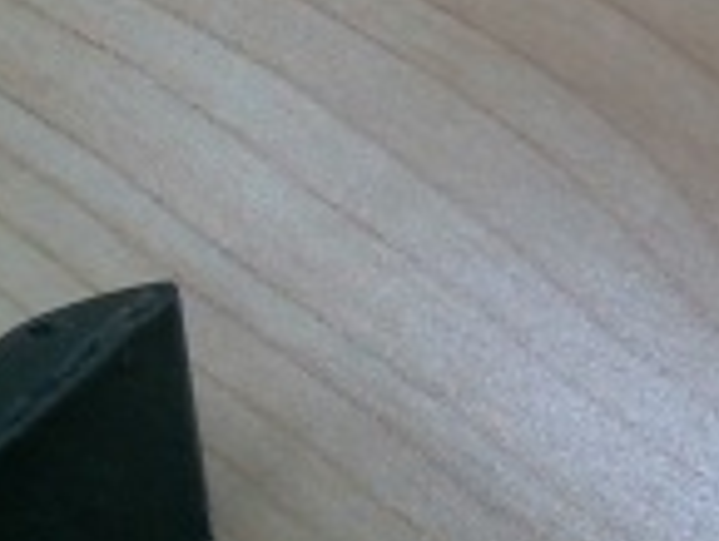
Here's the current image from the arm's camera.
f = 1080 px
**Depth of the spot at pixel [171, 389] from the viewer?**
Maybe 8.6 cm.

**Tell me the distance from the viewpoint to the spot at pixel [414, 409].**
I'd say 10.2 cm.

**What's the distance from my viewpoint to the spot at pixel [711, 62]?**
The depth is 11.2 cm.

**Estimate the distance from the camera to the spot at pixel [76, 47].**
I'd estimate 13.0 cm.

**Tell me if the spot at pixel [552, 126] is nearer to the camera than 5 cm.**
No

**Range to the spot at pixel [428, 379]?**
About 10.3 cm from the camera.

**please estimate depth for the spot at pixel [86, 429]**
It's roughly 7.7 cm from the lens.

